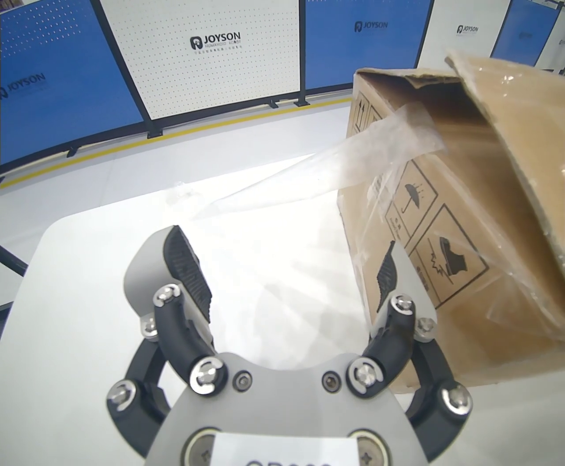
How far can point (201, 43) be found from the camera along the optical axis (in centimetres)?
159.2

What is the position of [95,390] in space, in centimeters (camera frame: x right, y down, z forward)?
(-17.3, 14.1, 17.3)

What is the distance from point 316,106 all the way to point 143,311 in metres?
2.522

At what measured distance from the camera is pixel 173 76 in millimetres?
1676

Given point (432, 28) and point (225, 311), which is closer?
point (225, 311)

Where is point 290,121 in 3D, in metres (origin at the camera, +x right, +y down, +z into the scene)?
(0.020, -1.062, 1.980)

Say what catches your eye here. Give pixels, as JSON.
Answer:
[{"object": "box wall", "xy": [463, 220]}]

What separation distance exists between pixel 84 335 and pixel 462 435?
0.355 metres

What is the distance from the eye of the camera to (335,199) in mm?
307

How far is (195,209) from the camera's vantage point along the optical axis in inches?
12.43

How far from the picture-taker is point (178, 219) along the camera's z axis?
30.5cm

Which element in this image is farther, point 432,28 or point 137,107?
point 432,28

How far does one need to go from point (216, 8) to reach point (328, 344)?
229.1 centimetres

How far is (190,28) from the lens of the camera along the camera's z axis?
1.499m

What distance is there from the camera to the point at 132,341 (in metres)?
0.200

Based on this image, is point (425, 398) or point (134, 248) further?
point (134, 248)

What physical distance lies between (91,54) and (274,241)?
221.8cm

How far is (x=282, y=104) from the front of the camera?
222.1 cm
